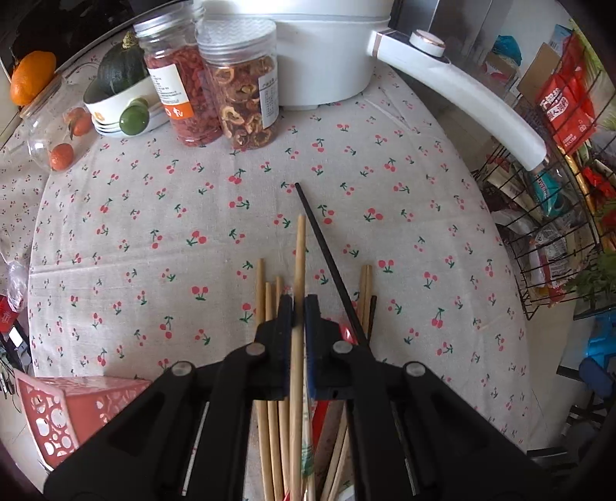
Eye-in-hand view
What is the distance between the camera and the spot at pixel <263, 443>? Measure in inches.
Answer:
5.0 inches
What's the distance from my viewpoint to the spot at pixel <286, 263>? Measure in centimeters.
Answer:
18.0 centimeters
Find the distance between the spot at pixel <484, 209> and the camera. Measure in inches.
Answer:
8.1 inches
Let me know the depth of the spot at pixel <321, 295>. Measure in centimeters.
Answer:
17.3 centimeters
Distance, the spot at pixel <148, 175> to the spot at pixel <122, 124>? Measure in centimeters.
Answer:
6.5 centimeters
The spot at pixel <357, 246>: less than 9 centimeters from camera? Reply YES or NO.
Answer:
NO
